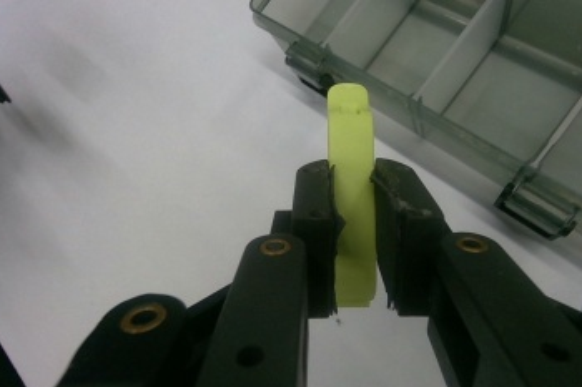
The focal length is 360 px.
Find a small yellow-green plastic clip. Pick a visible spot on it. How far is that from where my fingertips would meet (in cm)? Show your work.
Where the fingertips would meet: pixel (353, 220), depth ≈ 11.2 cm
Small yellow-green plastic clip: pixel (351, 137), depth ≈ 9.4 cm
Forward = object depth − fingertip depth = 9.4 − 11.2 = -1.8 cm
Right of the fingertips ≈ -0.2 cm
Down from the fingertips ≈ -2.3 cm
Straight-line distance = √(forward² + right² + down²) = √((-1.8)² + (-0.2)² + (-2.3)²) = 2.9 cm
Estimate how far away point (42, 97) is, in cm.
27.8
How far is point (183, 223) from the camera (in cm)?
21.3
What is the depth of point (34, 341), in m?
0.231
